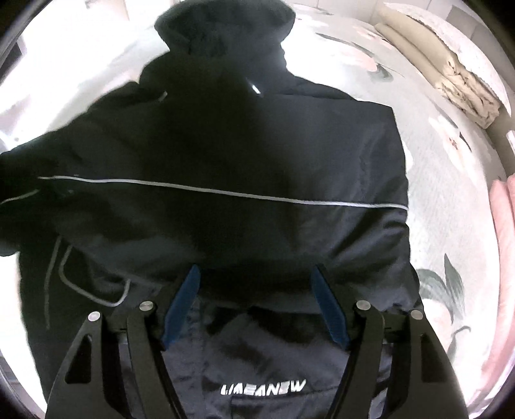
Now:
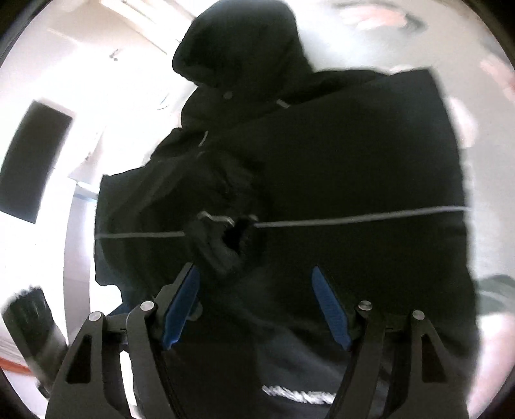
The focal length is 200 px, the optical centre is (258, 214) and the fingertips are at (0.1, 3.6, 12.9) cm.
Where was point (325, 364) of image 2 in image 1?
[292, 350]
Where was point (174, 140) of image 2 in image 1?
[130, 93]
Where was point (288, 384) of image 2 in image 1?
[250, 379]
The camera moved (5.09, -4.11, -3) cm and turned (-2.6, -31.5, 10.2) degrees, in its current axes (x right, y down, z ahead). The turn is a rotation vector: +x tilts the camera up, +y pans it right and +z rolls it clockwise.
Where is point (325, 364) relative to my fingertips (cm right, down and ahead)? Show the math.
Match in image 1: (292, 350)
Lens distortion: noticeable, but triangulation still works here
With the camera's turn undone = (292, 350) rotated by (2.6, 31.5, -10.2) degrees = (463, 359)
Parallax in x = 463 - 325 = 138 px
Pixels from centre = 463 - 258 = 205 px
Depth = (focal length · move right - pixels from centre · move ahead) / parallax = (200 · 5.09 - 205 · (-3)) / 138 = (1018 - (-615)) / 138 = 1633 / 138 = 11.8 cm
Right of the camera ≈ 5.4 cm
Down from the camera ≈ 11.8 cm
Offset = (right, down, depth) - fingertips = (5.4, 11.8, 11.8) - (0.1, 3.6, 12.9) = (5.3, 8.2, -1.1) cm
Between the fingers? no
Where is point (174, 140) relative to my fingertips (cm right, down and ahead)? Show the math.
Match in image 1: (130, 93)
Lens distortion: too large to triangulate
Estimated depth ≈ 28.6 cm
Right of the camera ≈ -13.5 cm
Down from the camera ≈ -11.9 cm
Offset = (right, down, depth) - fingertips = (-13.5, -11.9, 28.6) - (0.1, 3.6, 12.9) = (-13.6, -15.5, 15.7) cm
Between the fingers? no
